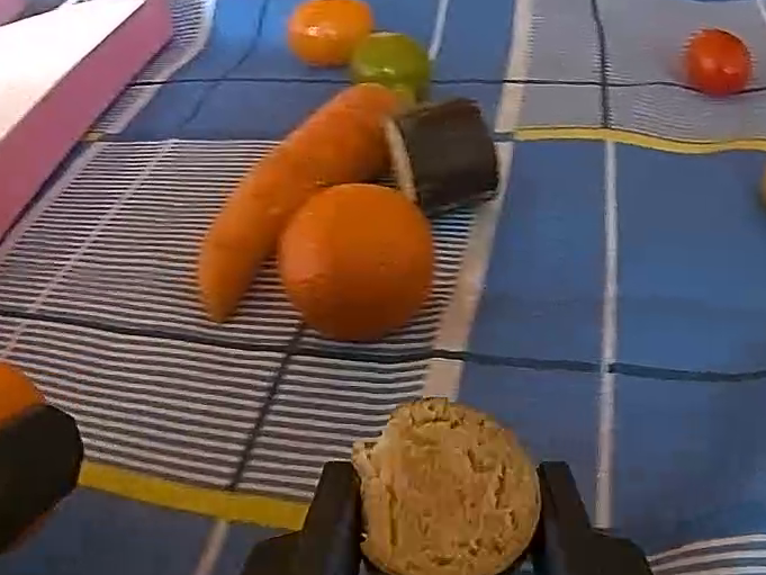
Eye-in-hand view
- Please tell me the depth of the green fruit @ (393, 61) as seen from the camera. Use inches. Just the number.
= 10
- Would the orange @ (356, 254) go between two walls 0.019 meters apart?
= no
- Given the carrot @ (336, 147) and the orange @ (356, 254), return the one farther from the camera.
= carrot
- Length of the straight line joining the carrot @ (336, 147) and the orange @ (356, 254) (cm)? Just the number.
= 6
